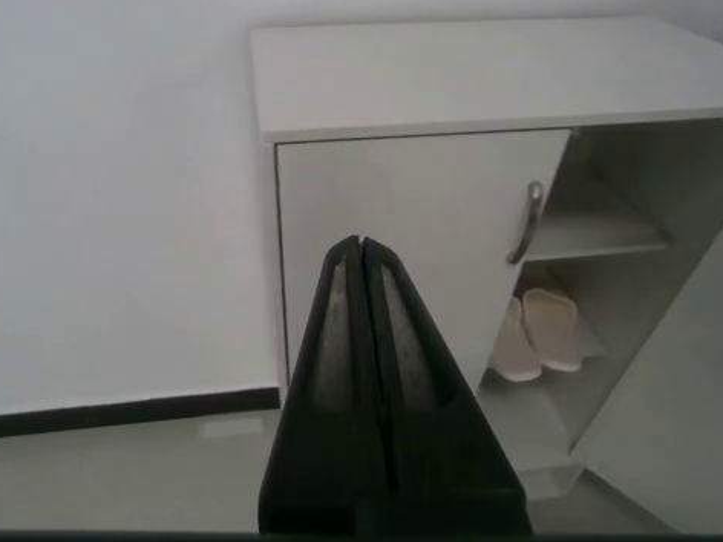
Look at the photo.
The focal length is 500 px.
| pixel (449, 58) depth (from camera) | 49.7 centimetres. |
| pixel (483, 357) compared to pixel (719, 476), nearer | Pixel (483, 357). |
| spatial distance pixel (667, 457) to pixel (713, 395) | 14.6 centimetres. |
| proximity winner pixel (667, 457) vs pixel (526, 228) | Pixel (526, 228). |
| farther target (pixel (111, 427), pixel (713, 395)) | Pixel (111, 427). |
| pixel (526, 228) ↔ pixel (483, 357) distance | 19.8 centimetres. |
